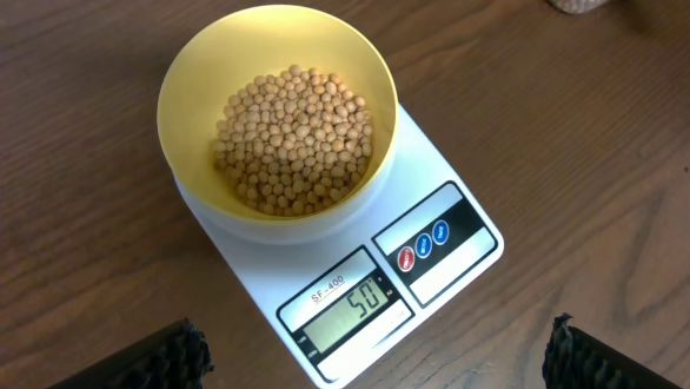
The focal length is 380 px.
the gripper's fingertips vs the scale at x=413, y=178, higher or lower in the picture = Lower.
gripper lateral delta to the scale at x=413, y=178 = Right: 2.3 cm.
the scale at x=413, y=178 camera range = 25.2 cm.
